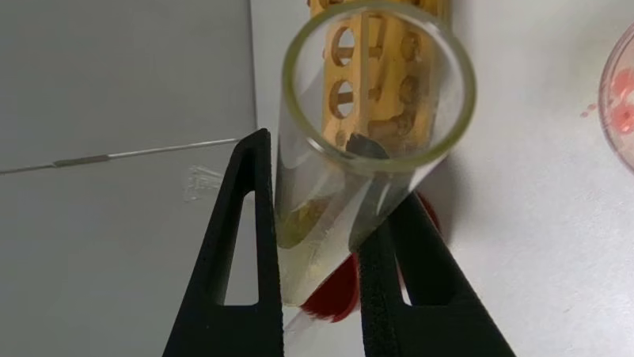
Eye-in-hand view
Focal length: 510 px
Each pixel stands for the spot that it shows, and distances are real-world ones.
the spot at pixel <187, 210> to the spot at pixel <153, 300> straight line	3.5 in
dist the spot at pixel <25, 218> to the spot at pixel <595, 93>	15.4 in
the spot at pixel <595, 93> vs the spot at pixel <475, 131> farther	the spot at pixel <475, 131>
